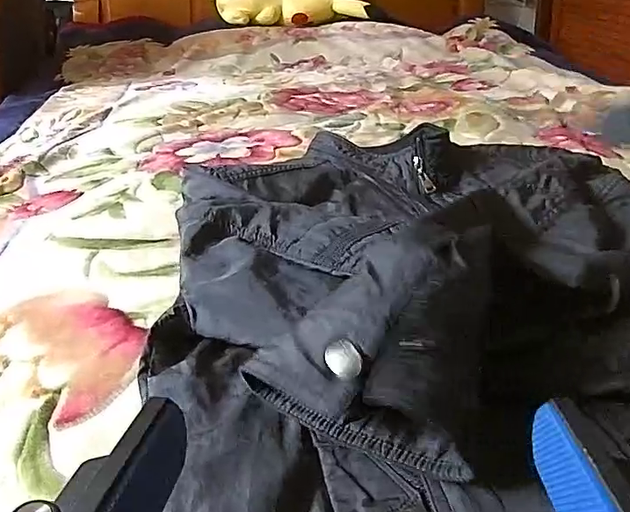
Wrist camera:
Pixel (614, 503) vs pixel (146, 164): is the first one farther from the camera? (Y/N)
N
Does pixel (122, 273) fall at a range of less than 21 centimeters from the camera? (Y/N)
N
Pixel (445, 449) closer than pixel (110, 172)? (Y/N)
Y
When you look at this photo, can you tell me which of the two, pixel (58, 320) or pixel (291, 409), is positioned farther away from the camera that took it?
Pixel (58, 320) sits farther back.
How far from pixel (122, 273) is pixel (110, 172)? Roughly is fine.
It's about 26 centimeters.
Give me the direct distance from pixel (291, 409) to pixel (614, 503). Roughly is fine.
Looks like 20 centimeters.
